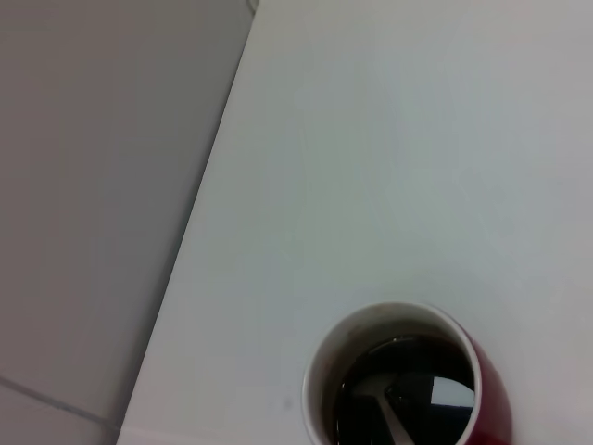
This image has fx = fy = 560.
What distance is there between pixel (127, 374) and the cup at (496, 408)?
Approximately 24.8 cm.

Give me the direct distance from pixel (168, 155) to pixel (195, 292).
It's about 11.4 cm.

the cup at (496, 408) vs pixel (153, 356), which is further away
Pixel (153, 356), I'd say.

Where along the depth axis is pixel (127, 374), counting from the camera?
It's about 40.5 cm away.

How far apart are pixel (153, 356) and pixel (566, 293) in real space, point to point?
My estimate is 27.8 cm.

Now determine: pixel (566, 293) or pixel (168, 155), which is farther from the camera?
Farther: pixel (168, 155)

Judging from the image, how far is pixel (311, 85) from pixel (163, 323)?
The distance is about 23.4 cm.

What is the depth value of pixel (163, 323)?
Maybe 42.5 cm.

